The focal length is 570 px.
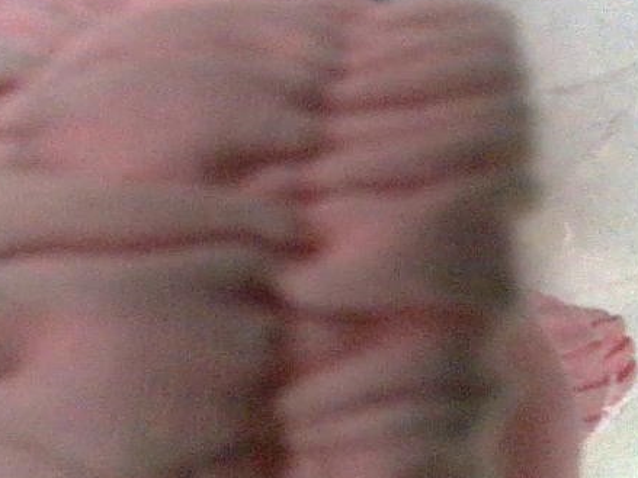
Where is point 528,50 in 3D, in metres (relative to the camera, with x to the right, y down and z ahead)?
(0.023, -0.021, 0.063)

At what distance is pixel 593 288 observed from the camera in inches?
3.01

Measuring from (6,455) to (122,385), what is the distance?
1.2cm

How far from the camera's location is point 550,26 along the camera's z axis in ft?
0.203

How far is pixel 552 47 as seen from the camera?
63mm

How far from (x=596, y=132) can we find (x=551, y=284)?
0.068 feet

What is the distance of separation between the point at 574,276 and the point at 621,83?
0.025m

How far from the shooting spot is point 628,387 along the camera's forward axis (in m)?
0.082

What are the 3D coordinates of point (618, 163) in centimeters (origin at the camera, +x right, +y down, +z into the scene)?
(3.5, -0.9, 6.8)

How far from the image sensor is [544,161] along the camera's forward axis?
0.069 metres

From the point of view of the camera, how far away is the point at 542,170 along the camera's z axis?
69 mm

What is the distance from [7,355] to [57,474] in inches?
0.43

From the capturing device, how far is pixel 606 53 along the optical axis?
6.3 cm

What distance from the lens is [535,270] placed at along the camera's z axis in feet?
0.248

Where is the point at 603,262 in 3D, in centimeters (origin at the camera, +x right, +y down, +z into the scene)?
(3.7, 0.3, 7.4)

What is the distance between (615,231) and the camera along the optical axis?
0.072 meters
